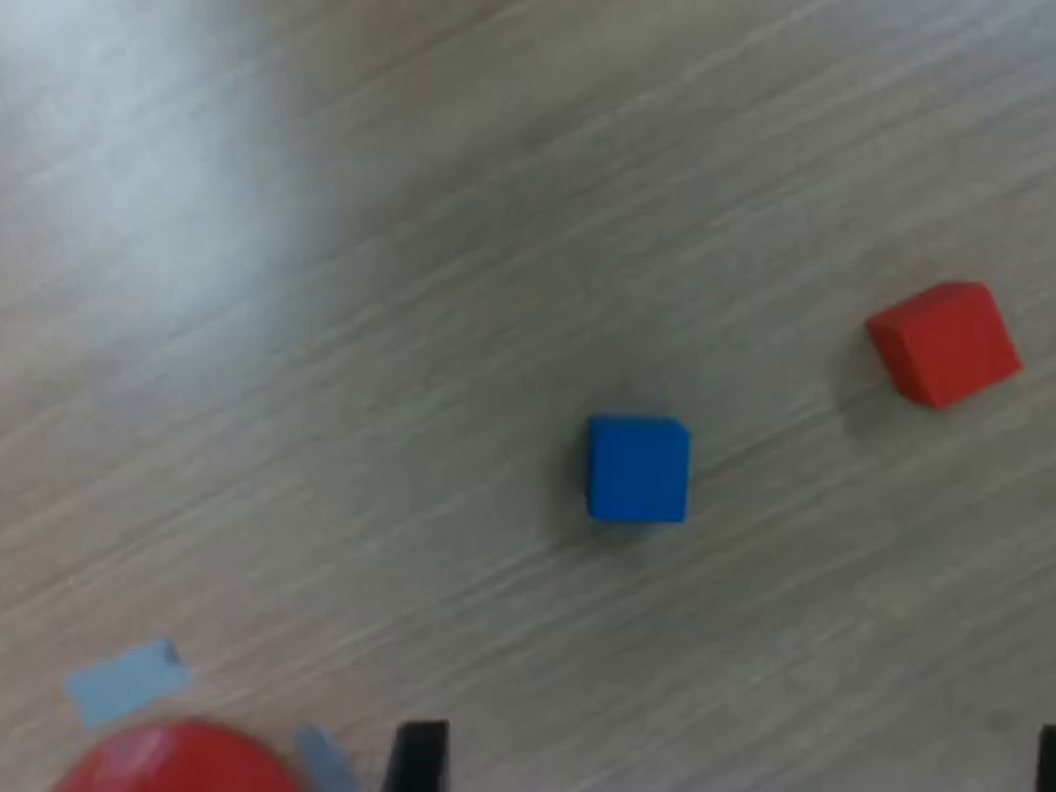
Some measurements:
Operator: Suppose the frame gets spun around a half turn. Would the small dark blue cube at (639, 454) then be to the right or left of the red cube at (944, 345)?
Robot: right
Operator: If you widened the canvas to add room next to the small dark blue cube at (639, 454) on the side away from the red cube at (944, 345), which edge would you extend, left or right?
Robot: left
